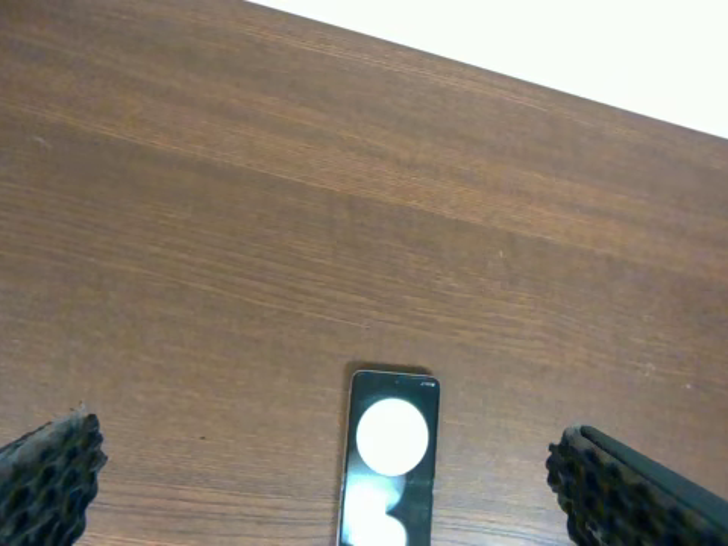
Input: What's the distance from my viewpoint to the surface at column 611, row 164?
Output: 47.3 centimeters.
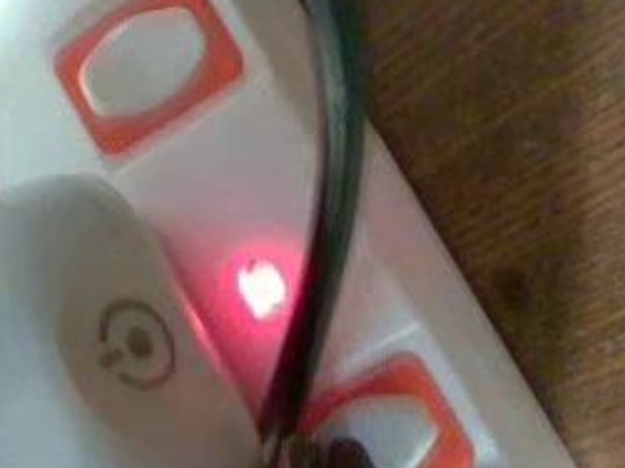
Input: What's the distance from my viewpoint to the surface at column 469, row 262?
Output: 11.3 centimeters.
